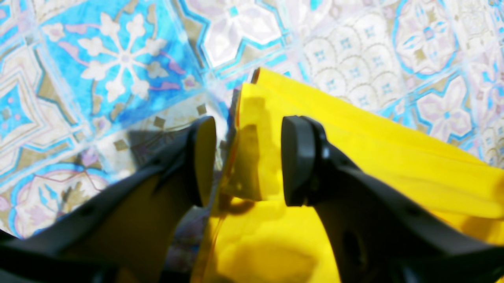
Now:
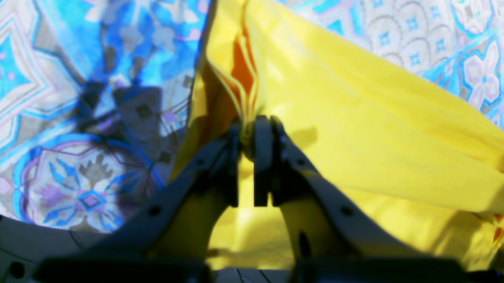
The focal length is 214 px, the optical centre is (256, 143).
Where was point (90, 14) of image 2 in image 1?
[85, 73]
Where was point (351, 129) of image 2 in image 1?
hidden
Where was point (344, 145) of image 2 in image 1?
hidden
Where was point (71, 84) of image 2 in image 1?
[63, 124]
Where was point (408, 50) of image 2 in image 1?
[356, 94]
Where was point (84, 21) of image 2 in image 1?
[80, 78]
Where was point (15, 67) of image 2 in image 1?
[21, 110]
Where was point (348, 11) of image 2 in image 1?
[295, 65]
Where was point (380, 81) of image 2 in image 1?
[330, 119]
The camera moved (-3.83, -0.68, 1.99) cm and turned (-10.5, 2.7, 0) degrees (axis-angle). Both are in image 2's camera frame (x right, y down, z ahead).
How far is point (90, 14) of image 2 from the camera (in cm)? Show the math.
Match in image 1: (85, 73)
Lens distortion: small
With the camera's turn undone = (85, 73) rotated by (10.5, -2.7, 0) degrees = (52, 22)
Disparity in x = 52 − 90 = -38 px
Pixels from centre = 52 − 256 = -204 px
Depth = (focal length × move right − pixels from centre × move ahead) ÷ disparity = (214 × (-3.83) − (-204) × 1.99) ÷ (-38) = (-819.62 − (-405.96)) ÷ (-38) = -413.66 ÷ (-38) = 10.9 cm
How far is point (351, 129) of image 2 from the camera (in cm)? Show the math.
Match in image 1: hidden, so can't triangulate
Depth by eye ≈ 16.4 cm
